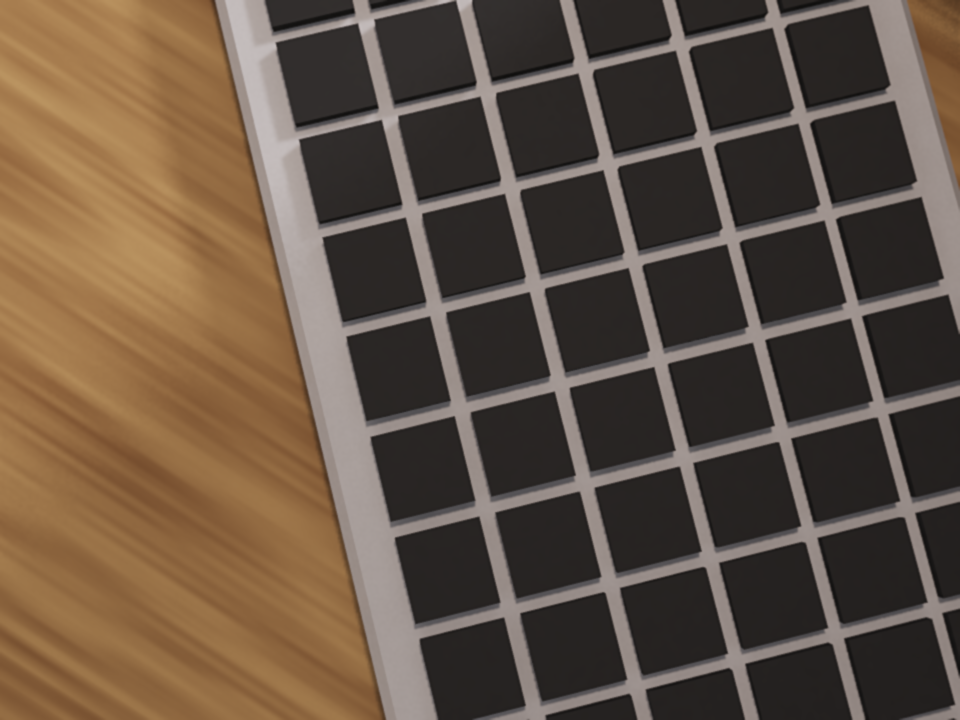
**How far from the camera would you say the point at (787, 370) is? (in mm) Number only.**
239

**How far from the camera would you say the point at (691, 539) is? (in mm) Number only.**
236

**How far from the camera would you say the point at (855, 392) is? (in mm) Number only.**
239

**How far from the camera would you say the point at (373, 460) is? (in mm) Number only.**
239

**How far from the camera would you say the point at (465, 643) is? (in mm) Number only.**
234

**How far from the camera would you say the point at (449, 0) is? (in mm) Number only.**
246

